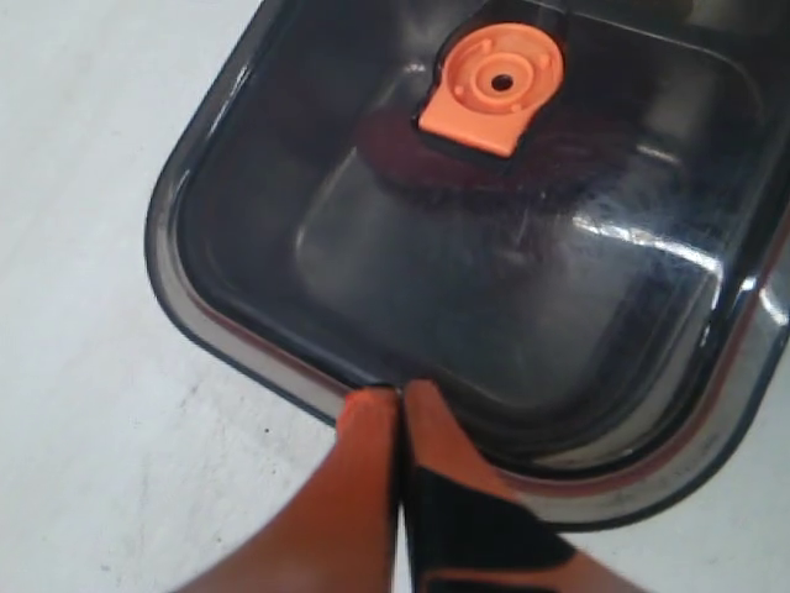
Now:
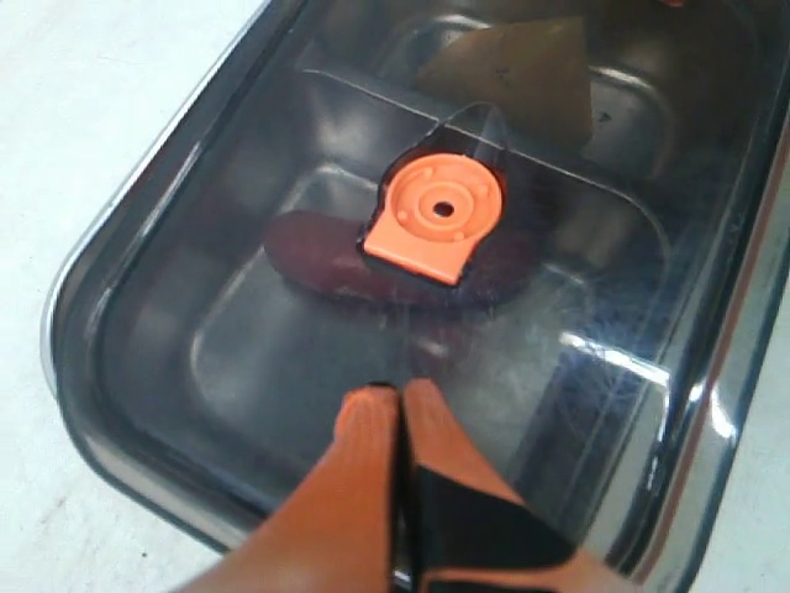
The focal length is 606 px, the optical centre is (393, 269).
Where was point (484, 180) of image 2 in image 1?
[545, 49]
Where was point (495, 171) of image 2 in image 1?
[556, 36]
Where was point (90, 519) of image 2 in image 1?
[219, 402]
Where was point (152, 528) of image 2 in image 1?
[270, 407]
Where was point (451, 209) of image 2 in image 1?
[510, 82]
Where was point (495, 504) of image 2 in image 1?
on the gripper
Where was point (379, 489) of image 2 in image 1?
on the gripper
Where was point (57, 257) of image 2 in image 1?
hidden
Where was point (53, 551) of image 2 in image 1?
[192, 429]
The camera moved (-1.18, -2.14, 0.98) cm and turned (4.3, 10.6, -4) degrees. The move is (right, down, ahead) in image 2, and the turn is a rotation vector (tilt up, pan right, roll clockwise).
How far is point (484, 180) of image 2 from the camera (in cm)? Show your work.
In image 1: (545, 49)
Lens distortion: small
With the camera's turn undone = (545, 49) rotated by (-4.3, -10.6, 4) degrees = (440, 112)
Shift in y = 112 - 180 = -68 px
Pixels from centre = 112 - 269 = -157 px
Depth = (focal length * move down - pixels from centre * move ahead) / shift = (606 * (-2.14) - (-157) * 0.98) / (-68) = (-1296.84 - (-153.86)) / (-68) = -1142.98 / (-68) = 16.8 cm
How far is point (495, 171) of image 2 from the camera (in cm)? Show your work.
In image 1: (556, 36)
Lens distortion: small
With the camera's turn undone = (556, 36) rotated by (-4.3, -10.6, 4) degrees = (451, 101)
Shift in y = 101 - 171 = -70 px
Pixels from centre = 101 - 269 = -168 px
Depth = (focal length * move down - pixels from centre * move ahead) / shift = (606 * (-2.14) - (-168) * 0.98) / (-70) = (-1296.84 - (-164.64)) / (-70) = -1132.2 / (-70) = 16.2 cm
